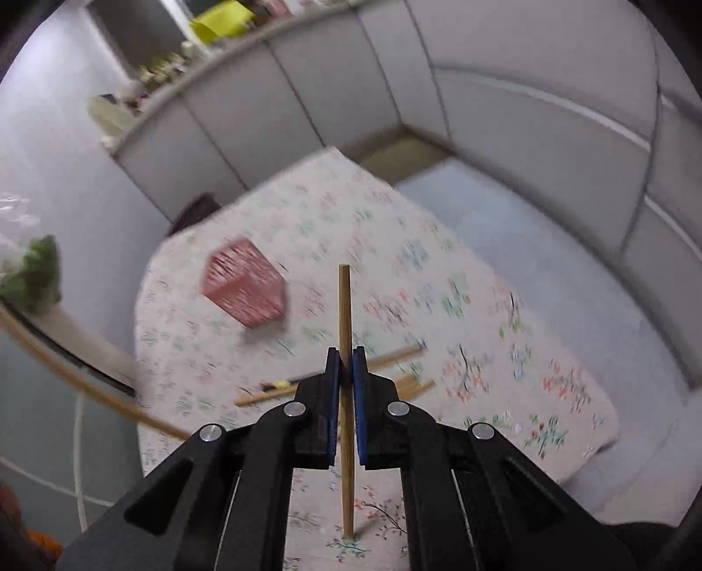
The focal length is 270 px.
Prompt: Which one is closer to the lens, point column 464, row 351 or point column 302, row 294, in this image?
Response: point column 464, row 351

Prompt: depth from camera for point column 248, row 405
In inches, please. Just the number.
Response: 11.7

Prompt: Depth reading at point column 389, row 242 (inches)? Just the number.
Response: 14.0

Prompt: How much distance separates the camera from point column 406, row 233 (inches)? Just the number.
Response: 13.9

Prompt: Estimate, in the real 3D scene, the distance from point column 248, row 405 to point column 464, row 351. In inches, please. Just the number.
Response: 10.0

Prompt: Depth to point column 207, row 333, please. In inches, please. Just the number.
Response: 15.9

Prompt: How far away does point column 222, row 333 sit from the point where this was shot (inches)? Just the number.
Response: 15.4

